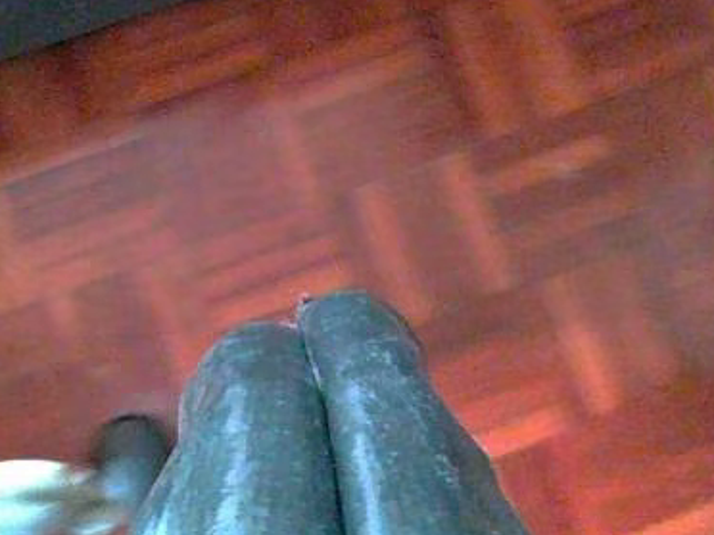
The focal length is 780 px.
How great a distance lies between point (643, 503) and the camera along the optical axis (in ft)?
2.257

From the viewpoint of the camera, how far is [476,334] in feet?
2.228

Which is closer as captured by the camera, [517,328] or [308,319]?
[308,319]

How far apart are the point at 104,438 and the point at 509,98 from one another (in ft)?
1.505

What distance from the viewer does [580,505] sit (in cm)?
68.0

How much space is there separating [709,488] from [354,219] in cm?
39.0

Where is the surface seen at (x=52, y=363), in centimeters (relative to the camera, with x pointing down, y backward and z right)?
(8.2, -63.1, -26.1)

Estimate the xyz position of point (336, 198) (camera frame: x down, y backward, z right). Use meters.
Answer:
(-0.060, -0.671, -0.019)

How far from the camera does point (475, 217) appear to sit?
0.687m

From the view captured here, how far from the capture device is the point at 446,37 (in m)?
0.699

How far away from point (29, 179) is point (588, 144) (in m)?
0.494

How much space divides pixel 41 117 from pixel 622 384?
55.7 centimetres

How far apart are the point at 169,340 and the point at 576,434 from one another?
36.2 cm

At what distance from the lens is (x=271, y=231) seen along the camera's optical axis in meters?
0.662

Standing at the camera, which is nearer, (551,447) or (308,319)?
(308,319)

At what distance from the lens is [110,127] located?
25.54 inches

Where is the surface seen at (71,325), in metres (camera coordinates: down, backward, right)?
(0.049, -0.635, -0.245)

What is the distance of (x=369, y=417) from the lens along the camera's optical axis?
6.6cm

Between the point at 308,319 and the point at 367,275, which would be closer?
the point at 308,319

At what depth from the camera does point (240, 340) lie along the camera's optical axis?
0.266ft

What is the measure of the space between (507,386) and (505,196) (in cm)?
16.6
